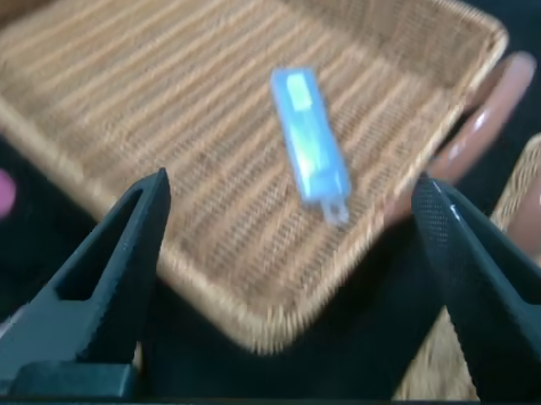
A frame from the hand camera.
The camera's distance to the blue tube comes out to 27.1 centimetres.
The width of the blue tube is 3.6 centimetres.
